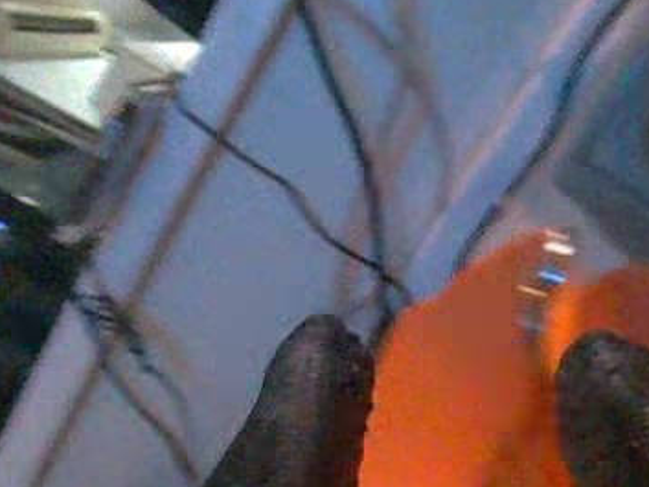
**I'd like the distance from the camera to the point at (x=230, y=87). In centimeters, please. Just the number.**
50.9

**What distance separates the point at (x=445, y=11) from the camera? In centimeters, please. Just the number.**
49.6

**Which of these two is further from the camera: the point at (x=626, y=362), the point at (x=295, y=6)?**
point at (x=295, y=6)

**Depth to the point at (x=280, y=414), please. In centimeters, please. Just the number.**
7.7

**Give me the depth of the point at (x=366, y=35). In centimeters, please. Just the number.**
50.1

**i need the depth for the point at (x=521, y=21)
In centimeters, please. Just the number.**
49.6

